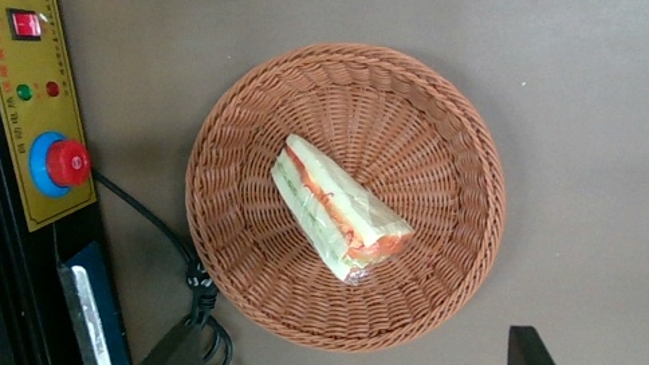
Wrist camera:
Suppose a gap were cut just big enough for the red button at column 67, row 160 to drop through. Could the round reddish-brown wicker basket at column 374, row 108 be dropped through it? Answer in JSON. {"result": "no"}
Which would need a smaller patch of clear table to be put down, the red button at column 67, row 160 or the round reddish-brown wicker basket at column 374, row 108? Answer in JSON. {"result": "the red button"}
